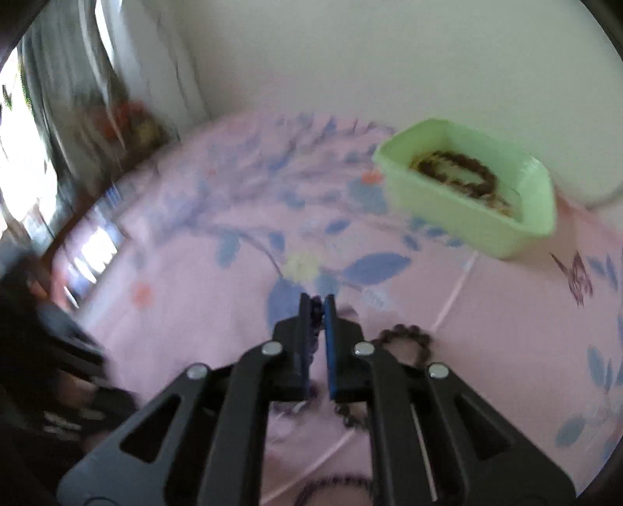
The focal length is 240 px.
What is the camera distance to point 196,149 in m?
0.45

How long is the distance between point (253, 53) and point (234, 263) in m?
0.44

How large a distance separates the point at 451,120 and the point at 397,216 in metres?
0.18

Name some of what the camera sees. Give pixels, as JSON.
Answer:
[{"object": "cord", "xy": [316, 314]}]

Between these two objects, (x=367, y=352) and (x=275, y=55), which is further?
(x=275, y=55)

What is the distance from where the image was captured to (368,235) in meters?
0.21

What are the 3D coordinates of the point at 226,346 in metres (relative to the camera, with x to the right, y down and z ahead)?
(-0.069, 0.078, 0.164)

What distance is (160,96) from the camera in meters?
0.50

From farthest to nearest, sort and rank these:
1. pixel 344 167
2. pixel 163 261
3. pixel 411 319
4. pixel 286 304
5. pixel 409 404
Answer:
1. pixel 344 167
2. pixel 163 261
3. pixel 286 304
4. pixel 411 319
5. pixel 409 404

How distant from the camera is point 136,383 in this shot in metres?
0.15

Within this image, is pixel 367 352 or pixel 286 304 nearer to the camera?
pixel 367 352

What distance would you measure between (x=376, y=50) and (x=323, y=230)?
0.879 ft

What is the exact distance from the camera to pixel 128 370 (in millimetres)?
156

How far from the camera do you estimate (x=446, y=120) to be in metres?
0.25

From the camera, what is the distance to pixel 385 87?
282mm

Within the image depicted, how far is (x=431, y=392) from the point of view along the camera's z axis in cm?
5.8

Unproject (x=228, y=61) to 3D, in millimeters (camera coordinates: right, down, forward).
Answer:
(-208, -441, 417)

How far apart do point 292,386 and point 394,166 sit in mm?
176
